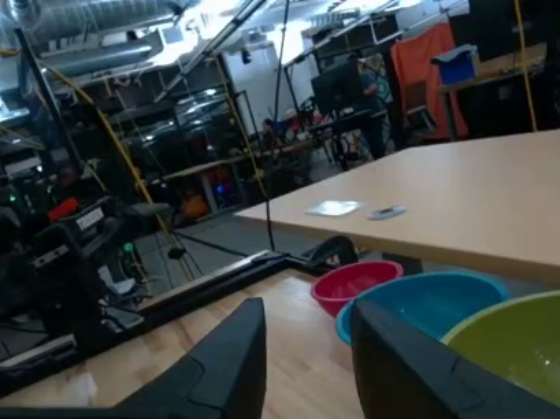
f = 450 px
Prompt: How much farther forward along the tool axis is the blue bowl located at (433, 299) than the fingertips?
(a) 13.1 inches (b) 8.6 inches
Response: a

Prompt: Does the end effector need a leftward or rightward shift to align with the blue bowl located at (433, 299)?
(a) right (b) left
Response: a

